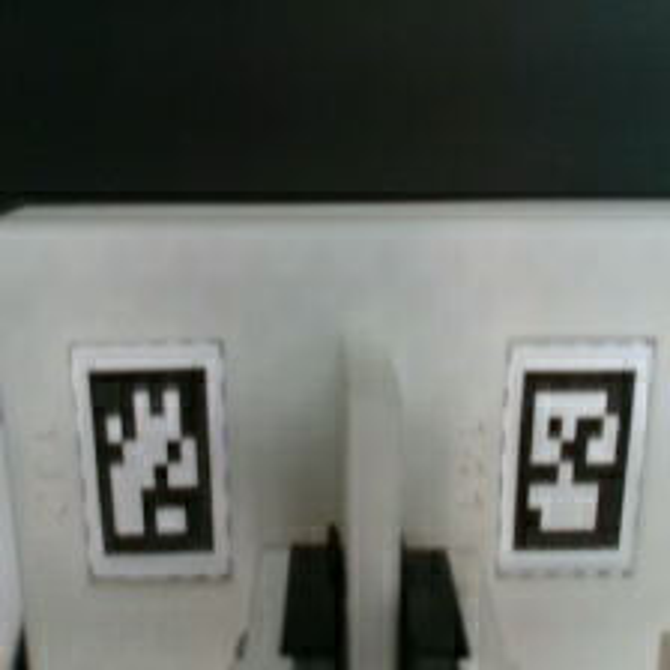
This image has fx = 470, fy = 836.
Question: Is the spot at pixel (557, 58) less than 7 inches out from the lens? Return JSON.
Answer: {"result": true}

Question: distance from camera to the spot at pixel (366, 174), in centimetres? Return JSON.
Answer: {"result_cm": 13.6}

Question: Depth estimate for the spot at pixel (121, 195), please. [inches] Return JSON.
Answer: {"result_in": 5.3}

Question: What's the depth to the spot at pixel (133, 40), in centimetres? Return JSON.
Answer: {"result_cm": 12.8}

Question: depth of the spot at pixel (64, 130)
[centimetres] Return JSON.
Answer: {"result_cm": 13.0}

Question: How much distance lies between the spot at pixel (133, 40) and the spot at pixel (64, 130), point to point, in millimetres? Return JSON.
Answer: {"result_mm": 24}

